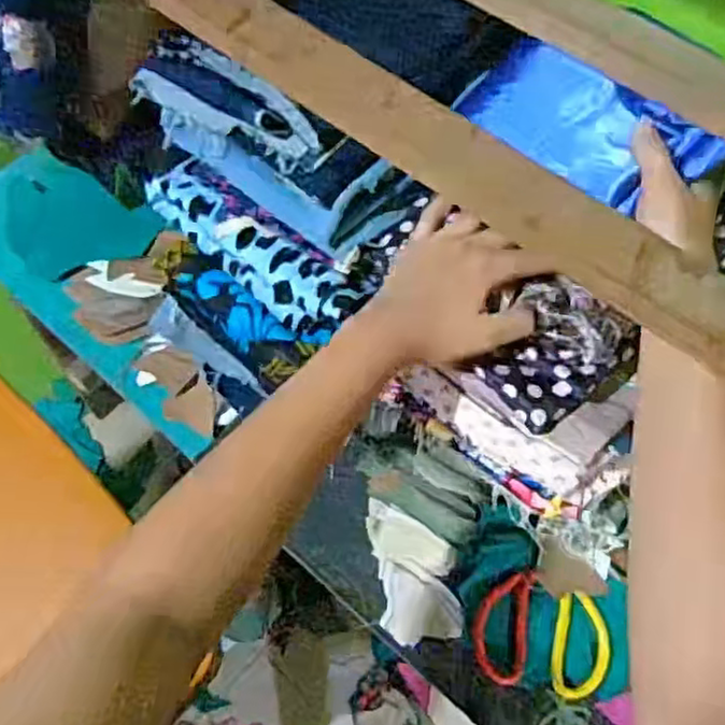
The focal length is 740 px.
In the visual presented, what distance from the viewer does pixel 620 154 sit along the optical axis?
1.444ft

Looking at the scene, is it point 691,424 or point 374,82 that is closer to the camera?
point 691,424

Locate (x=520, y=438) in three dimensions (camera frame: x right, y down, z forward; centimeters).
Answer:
(10.4, 5.0, 49.0)

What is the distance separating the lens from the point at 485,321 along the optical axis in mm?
444

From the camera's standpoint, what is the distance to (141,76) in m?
0.524

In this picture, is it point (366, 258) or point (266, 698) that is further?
point (266, 698)

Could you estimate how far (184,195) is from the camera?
540 millimetres

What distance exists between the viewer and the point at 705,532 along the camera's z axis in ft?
1.197

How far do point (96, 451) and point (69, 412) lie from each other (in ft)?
0.316

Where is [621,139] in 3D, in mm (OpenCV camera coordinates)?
(156, -135, 443)

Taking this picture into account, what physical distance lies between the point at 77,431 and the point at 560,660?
3.611 feet

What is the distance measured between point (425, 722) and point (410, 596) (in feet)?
2.174

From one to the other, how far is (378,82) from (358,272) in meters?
0.137

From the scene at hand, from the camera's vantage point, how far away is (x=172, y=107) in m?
0.524

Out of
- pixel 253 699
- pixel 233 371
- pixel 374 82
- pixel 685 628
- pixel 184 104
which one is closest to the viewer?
pixel 685 628

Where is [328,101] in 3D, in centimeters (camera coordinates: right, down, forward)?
(-2.0, -15.3, 43.0)

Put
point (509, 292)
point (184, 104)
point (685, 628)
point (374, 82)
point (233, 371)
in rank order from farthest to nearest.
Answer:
point (233, 371) > point (184, 104) > point (509, 292) > point (374, 82) > point (685, 628)

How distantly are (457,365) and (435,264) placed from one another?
71 millimetres

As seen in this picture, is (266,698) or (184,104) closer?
(184,104)

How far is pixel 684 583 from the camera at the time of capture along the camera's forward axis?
0.363 meters

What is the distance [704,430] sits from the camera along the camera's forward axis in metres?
0.373

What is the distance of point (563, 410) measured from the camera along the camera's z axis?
18.44 inches

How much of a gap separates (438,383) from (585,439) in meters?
0.108
